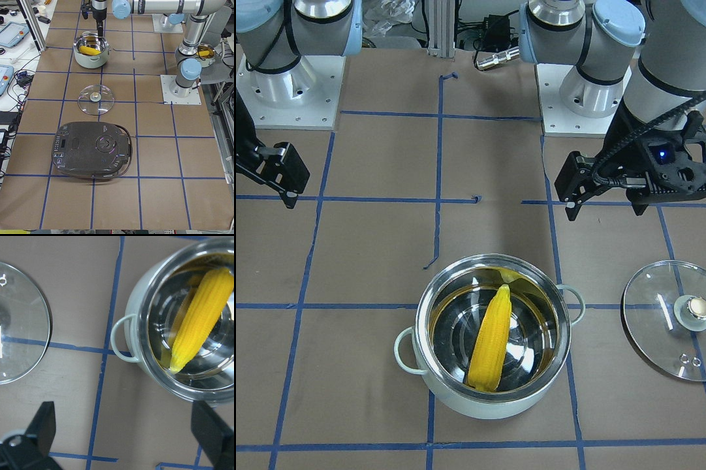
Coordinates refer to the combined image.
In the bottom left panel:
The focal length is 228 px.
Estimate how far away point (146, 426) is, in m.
0.48
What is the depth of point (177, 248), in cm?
42.4
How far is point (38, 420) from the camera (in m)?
0.12
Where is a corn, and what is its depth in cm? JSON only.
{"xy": [200, 319], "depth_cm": 36.5}
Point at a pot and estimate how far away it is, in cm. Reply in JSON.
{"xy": [141, 309], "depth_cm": 30.7}
